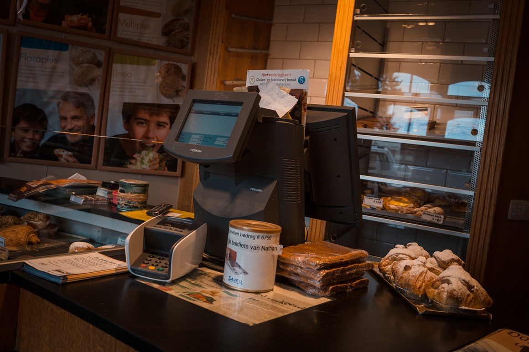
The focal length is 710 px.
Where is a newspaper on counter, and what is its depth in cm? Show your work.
Position in the image: (235, 300)
Edge pixels: (137, 280), (329, 300)
Size in the image = sqrt((329 - 137)^2 + (300 - 280)^2) = 193 px
True size: about 38.3 cm
Depth = focal length * true size / size in the image = 710 * 38.3 / 193 = 140.9 cm
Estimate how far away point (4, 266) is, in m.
1.41
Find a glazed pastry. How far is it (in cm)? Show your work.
Position in the image: (458, 289)
Edge pixels: (429, 283), (492, 299)
Size in the image = sqrt((492 - 429)^2 + (299 - 283)^2) = 65 px
True size: about 13.3 cm
Depth = focal length * true size / size in the image = 710 * 13.3 / 65 = 145.3 cm
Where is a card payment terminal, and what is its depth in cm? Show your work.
Position in the image: (165, 247)
Edge pixels: (127, 259), (205, 236)
Size in the image = sqrt((205 - 127)^2 + (259 - 236)^2) = 81 px
True size: about 17.2 cm
Depth = focal length * true size / size in the image = 710 * 17.2 / 81 = 150.8 cm
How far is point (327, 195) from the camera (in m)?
1.76
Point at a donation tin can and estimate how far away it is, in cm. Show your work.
Position in the image: (251, 255)
Edge pixels: (247, 291), (256, 220)
Size in the image = sqrt((256 - 247)^2 + (291 - 220)^2) = 72 px
True size: about 14.4 cm
Depth = focal length * true size / size in the image = 710 * 14.4 / 72 = 142.0 cm
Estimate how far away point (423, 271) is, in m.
1.51
